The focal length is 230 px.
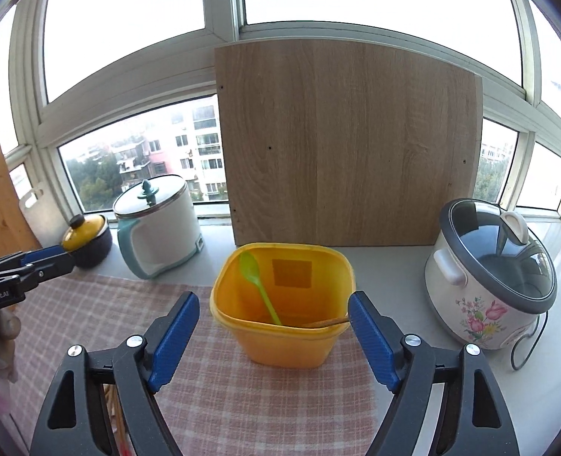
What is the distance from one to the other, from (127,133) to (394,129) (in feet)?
2.107

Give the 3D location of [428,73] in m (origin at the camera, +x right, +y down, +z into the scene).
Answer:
(0.281, -0.291, 0.293)

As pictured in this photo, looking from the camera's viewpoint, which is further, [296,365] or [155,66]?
[155,66]

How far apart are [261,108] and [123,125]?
411 millimetres

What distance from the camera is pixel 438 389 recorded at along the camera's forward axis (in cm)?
21.2

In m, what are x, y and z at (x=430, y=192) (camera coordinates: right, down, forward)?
(0.313, -0.076, 0.403)

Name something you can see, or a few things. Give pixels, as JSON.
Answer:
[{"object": "floral rice cooker", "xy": [491, 275]}]

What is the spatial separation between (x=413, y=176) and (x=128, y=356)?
48.3 centimetres

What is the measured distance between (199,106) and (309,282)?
1.466ft

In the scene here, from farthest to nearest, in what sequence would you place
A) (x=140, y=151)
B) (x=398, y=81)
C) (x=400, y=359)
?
(x=140, y=151)
(x=398, y=81)
(x=400, y=359)

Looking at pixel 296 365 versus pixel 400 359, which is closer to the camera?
pixel 400 359

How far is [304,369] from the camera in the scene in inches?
10.80

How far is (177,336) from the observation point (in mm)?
82

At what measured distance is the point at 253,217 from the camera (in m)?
0.464

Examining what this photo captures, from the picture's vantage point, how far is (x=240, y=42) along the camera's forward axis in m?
0.308

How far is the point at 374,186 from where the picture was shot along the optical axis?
41.3 centimetres

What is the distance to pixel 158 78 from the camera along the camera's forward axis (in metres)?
0.352

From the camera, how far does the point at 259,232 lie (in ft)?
1.573
